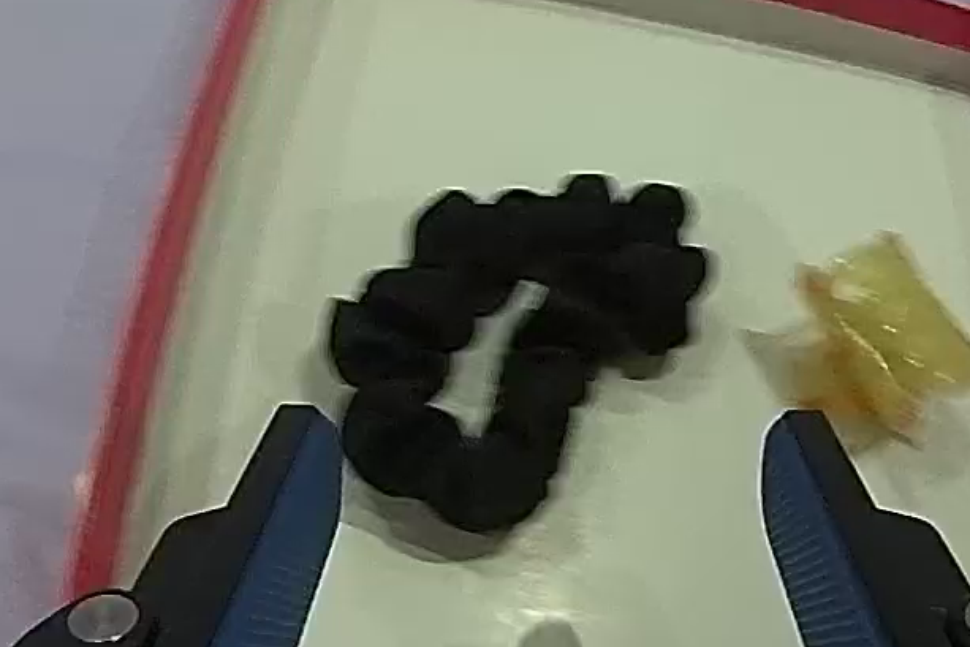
Is the black scrunchie @ (519,348)'s width under 2 cm? (Y/N) Answer: N
Where along the depth axis is the black scrunchie @ (519,348), counting from the camera? In centimeters, please. Answer: ~18 cm
